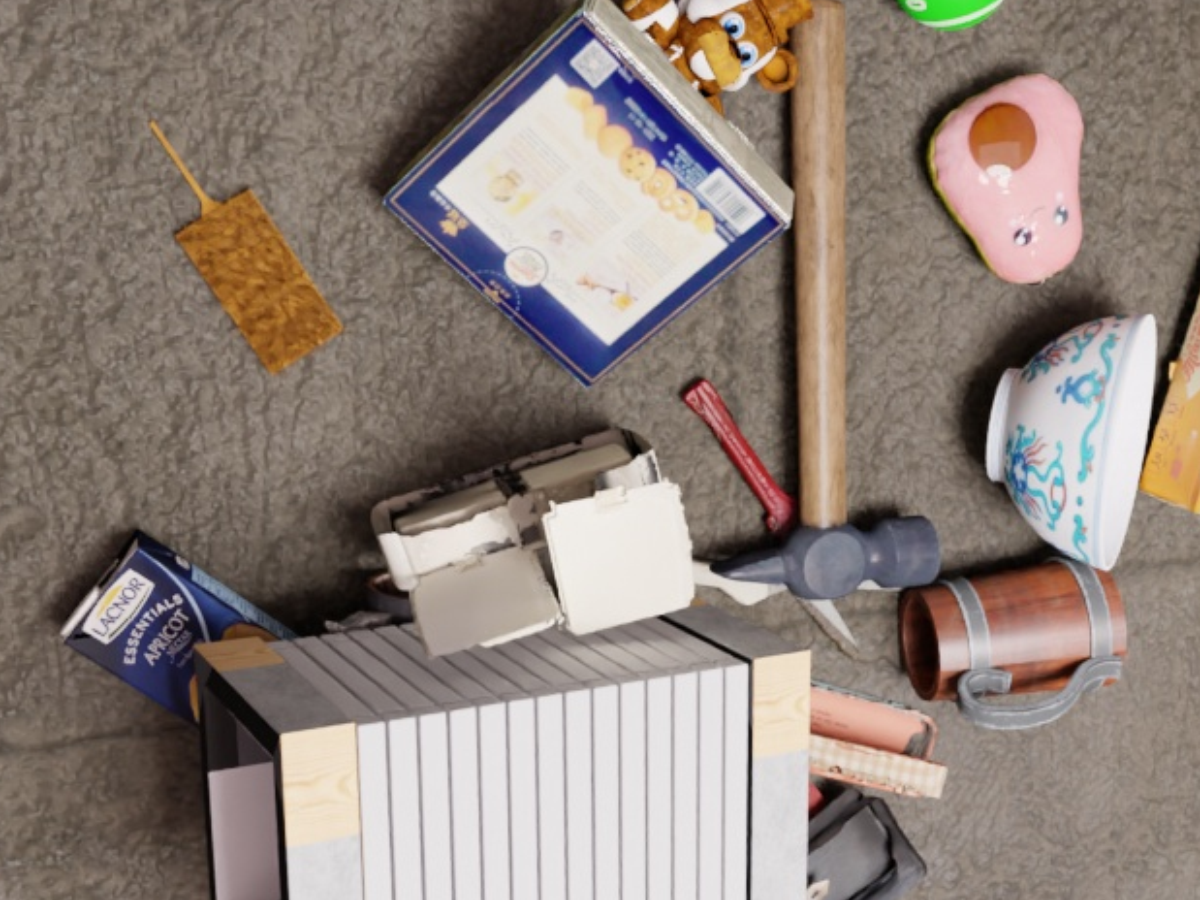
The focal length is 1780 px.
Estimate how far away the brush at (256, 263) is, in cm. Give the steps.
Edge pixels: (150, 121), (310, 353)
True size across the view ≈ 13.7 cm
Size in pixels = √((310 - 150)² + (353 - 121)²) = 282 px
Distance = focal length × true size / size in pixels = 1780 × 13.7 / 282 = 86.5 cm
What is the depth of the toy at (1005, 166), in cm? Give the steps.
Edge pixels: (1018, 75), (1018, 284)
True size across the view ≈ 11.5 cm
Size in pixels = 284 - 75 = 209 px
Distance = focal length × true size / size in pixels = 1780 × 11.5 / 209 = 97.9 cm
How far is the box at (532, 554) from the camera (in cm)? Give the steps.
Edge pixels: (396, 587), (681, 495)
True size across the view ≈ 14.6 cm
Size in pixels = √((681 - 396)² + (587 - 495)²) = 299 px
Distance = focal length × true size / size in pixels = 1780 × 14.6 / 299 = 86.9 cm
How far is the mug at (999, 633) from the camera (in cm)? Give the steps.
Edge pixels: (898, 637), (1127, 637)
True size across the view ≈ 13.1 cm
Size in pixels = 1127 - 898 = 229 px
Distance = focal length × true size / size in pixels = 1780 × 13.1 / 229 = 101.8 cm
